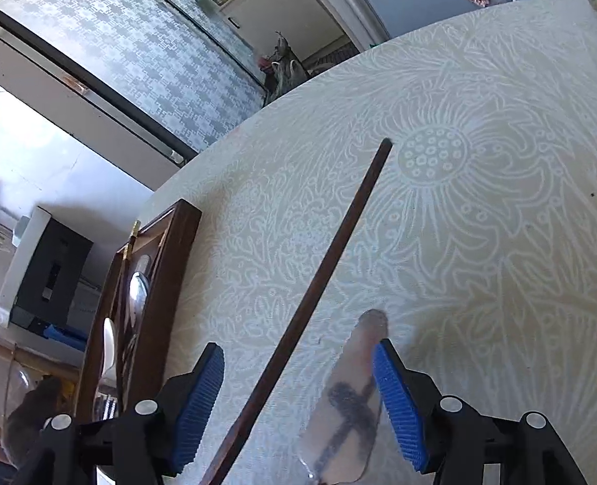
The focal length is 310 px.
As the crow flies, the spot at pixel x=276, y=225 to the server blade near x=344, y=424 is 142 millimetres.
Between the server blade near x=344, y=424 and the chopstick near x=324, y=273, the one lying at greater depth is the chopstick.
The segment joining the pale floral cloth near x=525, y=228 and the chopstick near x=324, y=273 has a length of 108 millimetres.
The spot at pixel x=268, y=22 and the spot at pixel x=85, y=297 sit about 1865 millimetres from each other.
